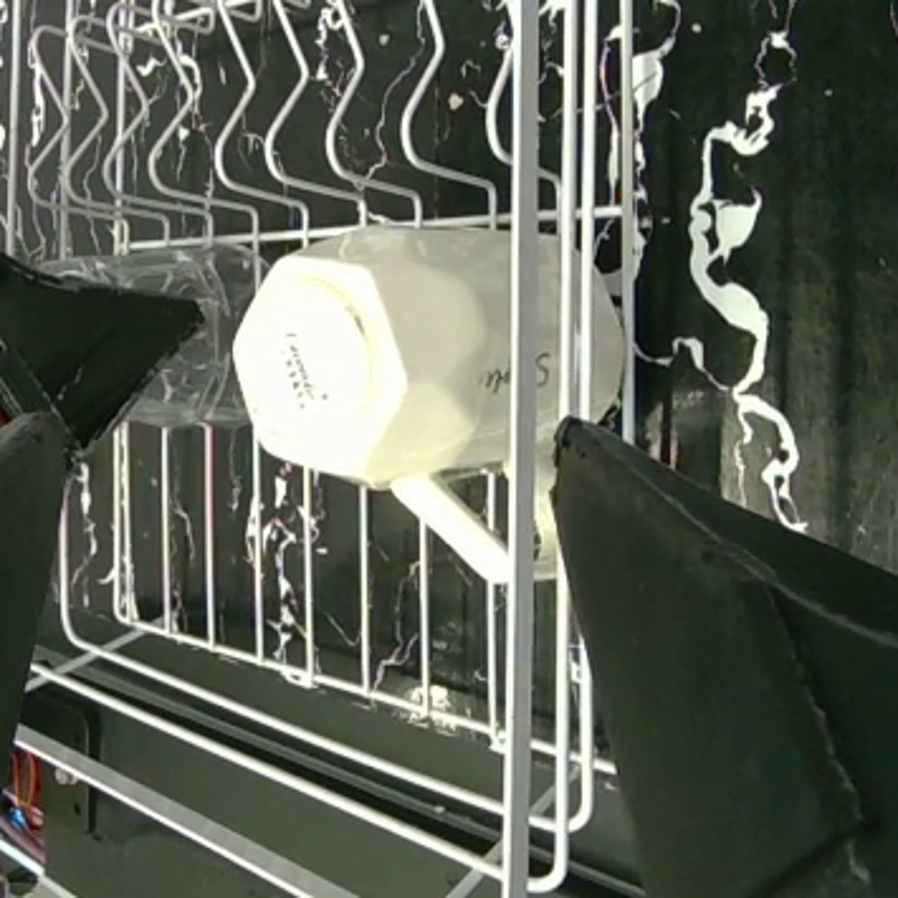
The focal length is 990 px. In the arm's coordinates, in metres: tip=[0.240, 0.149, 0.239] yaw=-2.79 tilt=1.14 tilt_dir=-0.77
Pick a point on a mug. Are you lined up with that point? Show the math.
Mug: at (418, 352)
Where the gripper would land if it went straight down: (799, 413)
Gap right in the picture ≈ -0.053 m
Gap up in the picture ≈ 0.018 m
Picture right, in the arm's axes = (cos(yaw), sin(yaw)) = (cos(-2.79), sin(-2.79)) = (-0.939, -0.344)
Picture up, in the arm's axes = (-sin(yaw), cos(yaw)) = (0.344, -0.939)
Move = gap right × picture right + gap up × picture up = -0.053 × (-0.939, -0.344) + 0.018 × (0.344, -0.939) = (0.056, 0.001) m
New position = tip + move = (0.240, 0.149) + (0.056, 0.001) = (0.296, 0.150) m
Length of the move = √(0.056² + 0.001²) = 0.056 m
Lined up (within 0.02 m)? 0.056 ≥ 0.02, so no
